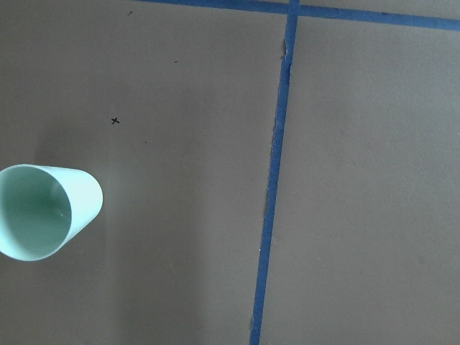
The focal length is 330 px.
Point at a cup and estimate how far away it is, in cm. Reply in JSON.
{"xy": [48, 203], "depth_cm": 33.1}
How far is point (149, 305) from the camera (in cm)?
34.8
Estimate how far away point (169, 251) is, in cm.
34.3
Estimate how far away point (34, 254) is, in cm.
27.0
